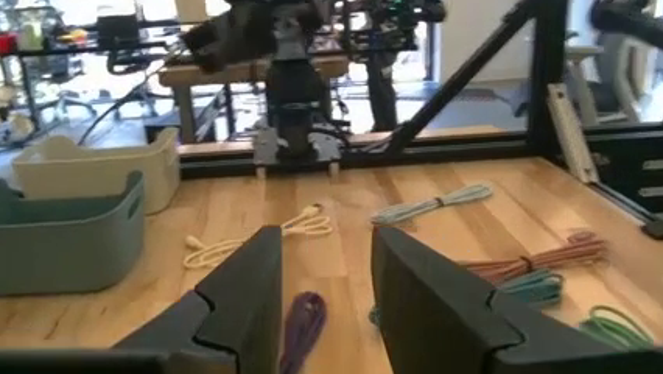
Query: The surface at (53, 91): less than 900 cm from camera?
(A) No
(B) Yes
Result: B
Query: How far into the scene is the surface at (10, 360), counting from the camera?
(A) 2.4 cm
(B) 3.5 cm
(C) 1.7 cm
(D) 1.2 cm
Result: B
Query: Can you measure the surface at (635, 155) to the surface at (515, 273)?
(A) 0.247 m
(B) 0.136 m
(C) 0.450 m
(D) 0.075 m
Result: C
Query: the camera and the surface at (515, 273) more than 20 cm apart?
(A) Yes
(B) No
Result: A
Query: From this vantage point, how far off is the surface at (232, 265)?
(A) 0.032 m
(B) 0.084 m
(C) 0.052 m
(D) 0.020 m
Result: B
